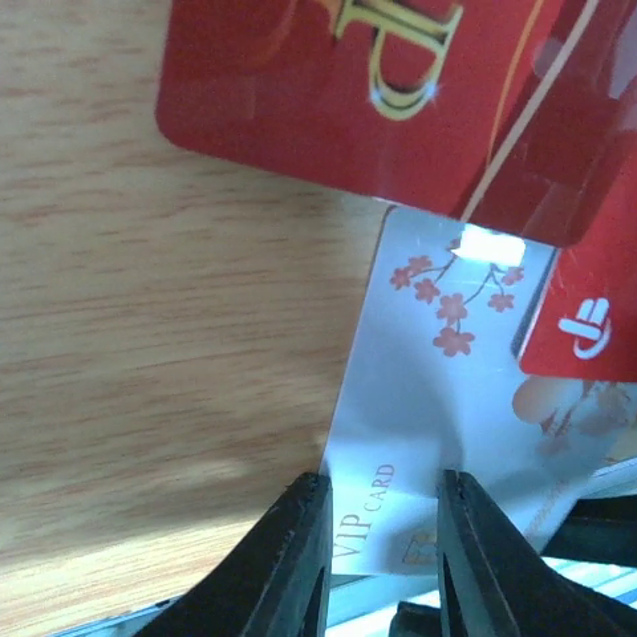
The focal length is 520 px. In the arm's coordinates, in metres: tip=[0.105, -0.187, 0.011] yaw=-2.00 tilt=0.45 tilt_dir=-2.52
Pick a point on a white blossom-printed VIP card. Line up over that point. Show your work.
White blossom-printed VIP card: pixel (437, 397)
Where the gripper would land: (380, 487)
Gap right in the image ≈ 0.010 m
Gap up in the image ≈ 0.021 m
Image right, in the arm's axes = (cos(yaw), sin(yaw)) = (cos(-2.00), sin(-2.00)) = (-0.416, -0.909)
Image up, in the arm's axes = (-sin(yaw), cos(yaw)) = (0.909, -0.416)
Move = gap right * image right + gap up * image up = 0.010 * (-0.416, -0.909) + 0.021 * (0.909, -0.416) = (0.015, -0.018) m
New position = tip + move = (0.105, -0.187) + (0.015, -0.018) = (0.120, -0.205) m
Distance to move = sqrt(0.015^2 + (-0.018)^2) = 0.023 m
Lined up before the move (within 0.02 m)? 0.023 >= 0.02, so no
